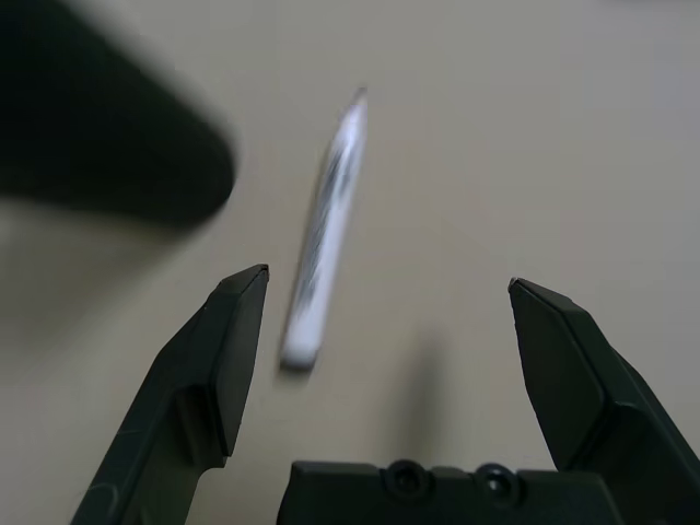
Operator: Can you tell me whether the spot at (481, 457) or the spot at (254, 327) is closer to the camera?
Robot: The spot at (254, 327)
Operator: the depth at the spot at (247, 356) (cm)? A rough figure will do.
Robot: About 11 cm
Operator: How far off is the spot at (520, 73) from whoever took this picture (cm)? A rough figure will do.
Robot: About 17 cm
